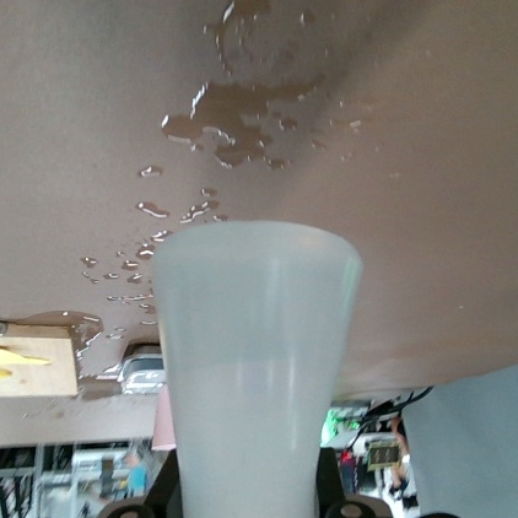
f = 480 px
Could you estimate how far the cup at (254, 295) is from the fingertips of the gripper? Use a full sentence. The cup at (254, 295) is located 7 centimetres from the end effector's fingertips.
